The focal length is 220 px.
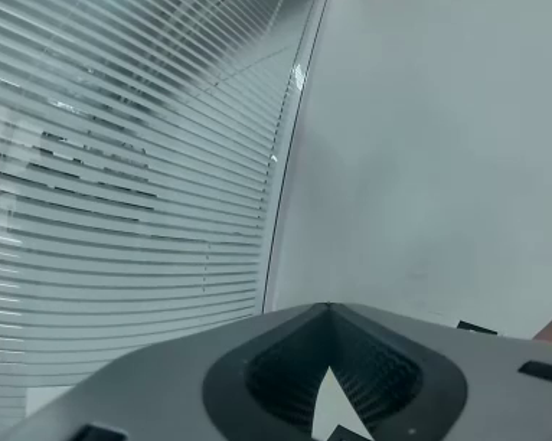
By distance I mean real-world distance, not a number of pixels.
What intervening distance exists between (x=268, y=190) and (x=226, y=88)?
267 millimetres

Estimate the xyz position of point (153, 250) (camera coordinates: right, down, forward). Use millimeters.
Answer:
(-224, 55, 393)

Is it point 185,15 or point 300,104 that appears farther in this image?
point 300,104

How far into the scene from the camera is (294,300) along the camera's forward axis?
62.2 cm

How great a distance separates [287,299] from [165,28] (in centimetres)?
70.4

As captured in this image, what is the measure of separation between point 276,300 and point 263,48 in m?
0.696

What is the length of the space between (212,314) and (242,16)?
0.684m

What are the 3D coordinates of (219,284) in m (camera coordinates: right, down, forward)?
(-0.127, 0.142, 0.493)

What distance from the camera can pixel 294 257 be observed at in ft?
2.063

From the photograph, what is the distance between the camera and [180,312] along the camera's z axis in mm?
435

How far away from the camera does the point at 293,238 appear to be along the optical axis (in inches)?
24.90

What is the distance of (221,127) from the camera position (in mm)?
443

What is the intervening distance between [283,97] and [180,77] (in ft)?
0.948

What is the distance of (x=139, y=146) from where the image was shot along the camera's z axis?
1.134 feet

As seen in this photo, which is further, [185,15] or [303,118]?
[303,118]

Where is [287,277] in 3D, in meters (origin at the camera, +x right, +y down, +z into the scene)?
(0.030, 0.167, 0.639)

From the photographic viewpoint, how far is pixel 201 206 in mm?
445

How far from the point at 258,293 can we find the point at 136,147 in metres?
0.435

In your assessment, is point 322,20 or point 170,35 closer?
point 170,35

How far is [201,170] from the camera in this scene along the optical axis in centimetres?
43.3

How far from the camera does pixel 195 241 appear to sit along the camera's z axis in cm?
44.6
